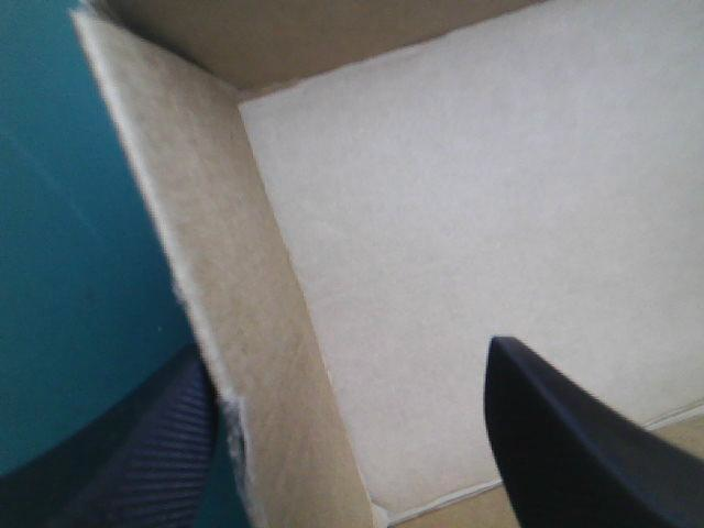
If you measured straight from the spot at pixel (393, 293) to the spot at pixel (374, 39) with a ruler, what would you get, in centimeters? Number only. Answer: 9.9
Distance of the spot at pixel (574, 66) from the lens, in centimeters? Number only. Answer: 22.1
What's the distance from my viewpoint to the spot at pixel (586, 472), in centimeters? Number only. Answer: 7.5
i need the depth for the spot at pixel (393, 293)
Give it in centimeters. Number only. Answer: 22.4
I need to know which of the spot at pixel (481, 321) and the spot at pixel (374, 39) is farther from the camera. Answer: spot at pixel (481, 321)
